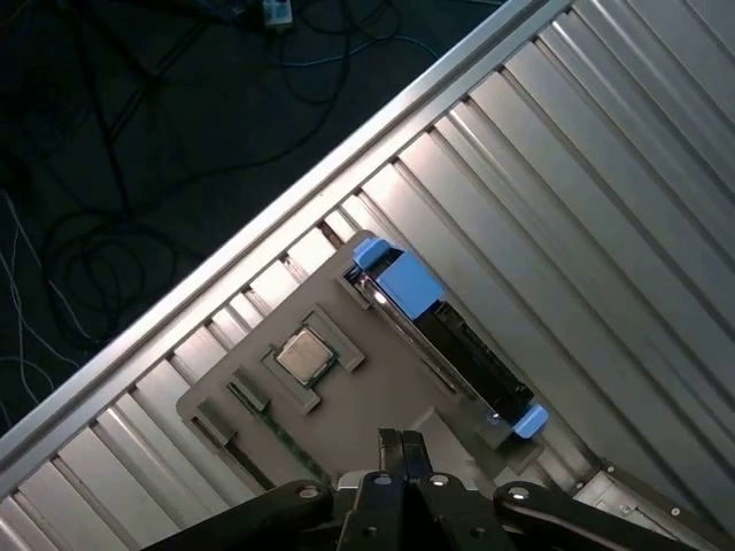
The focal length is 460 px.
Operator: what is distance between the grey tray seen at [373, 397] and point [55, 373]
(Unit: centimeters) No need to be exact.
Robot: 117
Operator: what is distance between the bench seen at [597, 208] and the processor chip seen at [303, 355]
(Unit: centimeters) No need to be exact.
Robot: 27
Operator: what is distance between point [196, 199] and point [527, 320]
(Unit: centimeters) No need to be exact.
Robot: 102
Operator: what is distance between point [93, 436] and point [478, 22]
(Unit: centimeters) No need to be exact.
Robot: 132
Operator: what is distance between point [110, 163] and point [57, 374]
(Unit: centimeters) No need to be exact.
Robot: 57
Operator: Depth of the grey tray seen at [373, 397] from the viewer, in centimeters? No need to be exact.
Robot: 36
